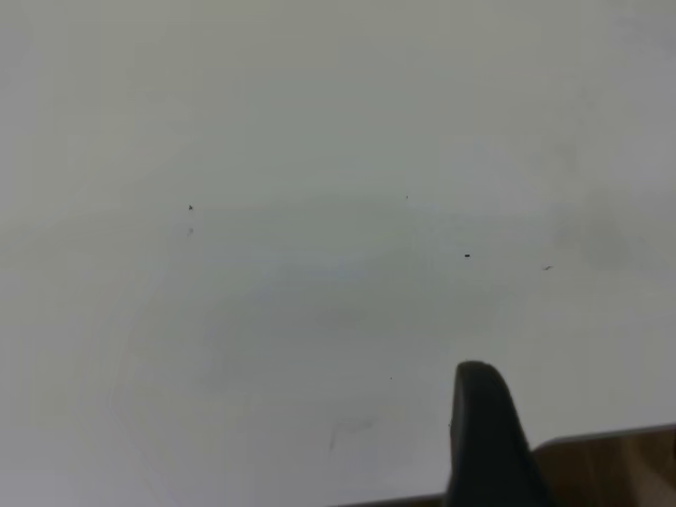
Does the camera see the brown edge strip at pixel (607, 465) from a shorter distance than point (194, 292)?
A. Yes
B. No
A
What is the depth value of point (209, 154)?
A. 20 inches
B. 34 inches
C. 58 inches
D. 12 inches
A
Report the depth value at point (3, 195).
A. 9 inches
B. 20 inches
B
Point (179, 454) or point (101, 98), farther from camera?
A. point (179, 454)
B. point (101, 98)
B
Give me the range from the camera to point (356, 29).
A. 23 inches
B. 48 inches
A
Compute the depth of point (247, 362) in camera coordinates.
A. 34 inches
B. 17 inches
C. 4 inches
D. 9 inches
B
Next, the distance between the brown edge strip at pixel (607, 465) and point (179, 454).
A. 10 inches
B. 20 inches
A
